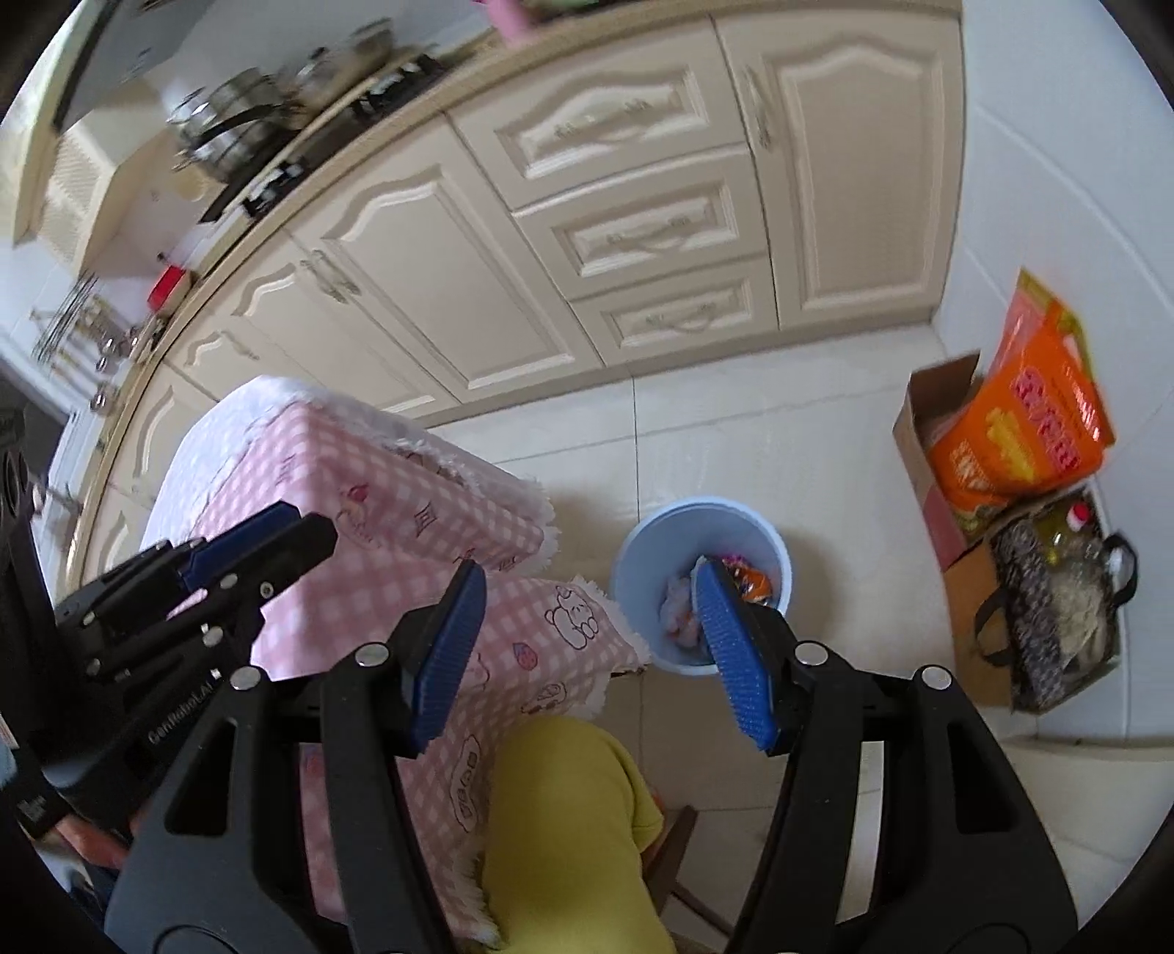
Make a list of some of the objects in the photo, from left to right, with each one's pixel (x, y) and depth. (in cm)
black gas stove: [270, 190]; 65.5 cm
beige kitchen cabinet: [283, 313]; 83.9 cm
pink checkered tablecloth: [403, 519]; 34.1 cm
beige kitchen cabinet: [417, 238]; 71.2 cm
beige kitchen cabinet: [593, 114]; 52.1 cm
beige kitchen cabinet: [645, 224]; 69.6 cm
blue plastic bucket: [665, 547]; 69.7 cm
beige kitchen cabinet: [691, 311]; 87.5 cm

